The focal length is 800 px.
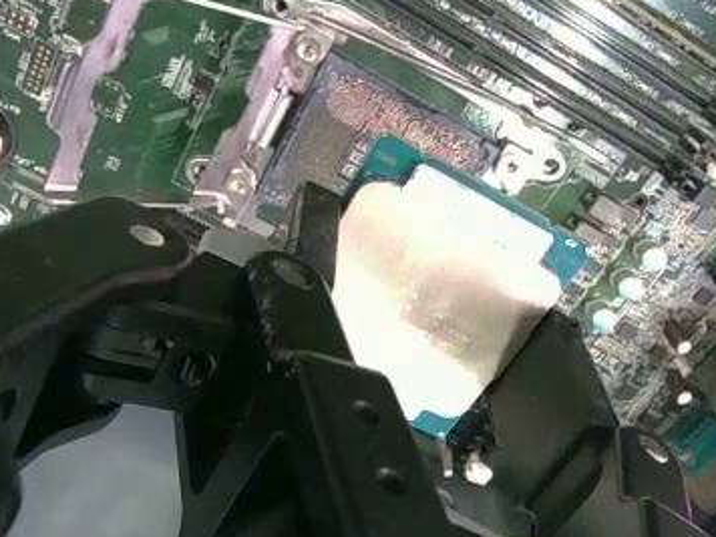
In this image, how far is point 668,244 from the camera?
262mm

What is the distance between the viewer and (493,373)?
154 millimetres

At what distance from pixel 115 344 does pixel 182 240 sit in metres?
0.017

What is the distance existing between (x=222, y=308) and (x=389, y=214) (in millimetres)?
41

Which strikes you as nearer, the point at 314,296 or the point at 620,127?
the point at 314,296

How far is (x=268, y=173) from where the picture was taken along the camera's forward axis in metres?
0.251

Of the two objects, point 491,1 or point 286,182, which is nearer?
point 491,1

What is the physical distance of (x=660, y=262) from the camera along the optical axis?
10.12 inches

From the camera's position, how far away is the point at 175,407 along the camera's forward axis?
0.347ft

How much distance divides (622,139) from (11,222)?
0.198m

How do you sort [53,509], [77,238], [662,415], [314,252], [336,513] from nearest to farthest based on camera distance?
1. [336,513]
2. [77,238]
3. [314,252]
4. [53,509]
5. [662,415]

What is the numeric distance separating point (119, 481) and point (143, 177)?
0.313 ft

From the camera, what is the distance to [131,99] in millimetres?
246

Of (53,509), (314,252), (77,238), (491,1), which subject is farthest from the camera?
(491,1)

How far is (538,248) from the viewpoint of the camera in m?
0.141

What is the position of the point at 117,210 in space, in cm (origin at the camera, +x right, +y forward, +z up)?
(-3.2, 10.7, 0.8)

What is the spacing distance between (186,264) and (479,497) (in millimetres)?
230

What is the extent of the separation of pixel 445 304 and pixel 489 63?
11.4 centimetres

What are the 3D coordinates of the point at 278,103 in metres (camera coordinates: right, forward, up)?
(-0.023, 0.238, 0.048)

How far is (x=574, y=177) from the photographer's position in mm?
253

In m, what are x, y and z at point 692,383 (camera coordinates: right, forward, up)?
(0.120, 0.279, -0.041)

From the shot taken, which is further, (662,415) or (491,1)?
(662,415)

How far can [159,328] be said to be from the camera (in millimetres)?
101
